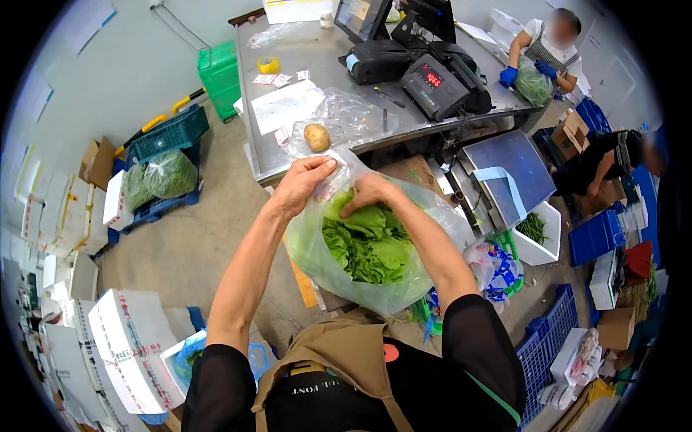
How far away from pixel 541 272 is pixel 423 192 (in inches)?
69.13

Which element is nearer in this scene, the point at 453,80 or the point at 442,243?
the point at 442,243

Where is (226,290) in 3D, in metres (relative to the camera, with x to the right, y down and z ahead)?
(-0.171, 0.112, 0.302)

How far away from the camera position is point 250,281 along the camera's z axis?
0.32m

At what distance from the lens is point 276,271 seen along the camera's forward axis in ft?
4.58

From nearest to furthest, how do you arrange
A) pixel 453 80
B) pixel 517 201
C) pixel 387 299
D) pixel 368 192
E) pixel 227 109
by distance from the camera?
pixel 368 192 → pixel 387 299 → pixel 453 80 → pixel 517 201 → pixel 227 109

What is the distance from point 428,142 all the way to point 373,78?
0.45 m

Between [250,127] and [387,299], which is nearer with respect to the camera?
[387,299]

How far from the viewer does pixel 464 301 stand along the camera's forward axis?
276 mm

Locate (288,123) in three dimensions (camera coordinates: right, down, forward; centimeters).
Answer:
(-16.7, -32.9, 70.5)

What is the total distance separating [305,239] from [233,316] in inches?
8.70

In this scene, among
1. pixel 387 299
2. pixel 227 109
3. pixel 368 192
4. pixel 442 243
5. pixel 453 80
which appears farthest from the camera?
pixel 227 109

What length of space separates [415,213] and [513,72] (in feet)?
4.08

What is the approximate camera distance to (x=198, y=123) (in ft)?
4.63

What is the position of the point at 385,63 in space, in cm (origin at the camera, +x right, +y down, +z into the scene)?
(18.3, -58.7, 67.7)

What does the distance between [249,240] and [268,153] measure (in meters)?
0.46

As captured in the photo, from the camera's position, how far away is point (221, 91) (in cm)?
149.1

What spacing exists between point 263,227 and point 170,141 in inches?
60.39

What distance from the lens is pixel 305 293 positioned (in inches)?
52.43

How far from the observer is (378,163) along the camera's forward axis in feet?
4.05

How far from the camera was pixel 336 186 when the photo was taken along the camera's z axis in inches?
14.24

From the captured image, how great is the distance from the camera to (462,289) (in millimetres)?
306

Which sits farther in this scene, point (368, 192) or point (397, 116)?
point (397, 116)
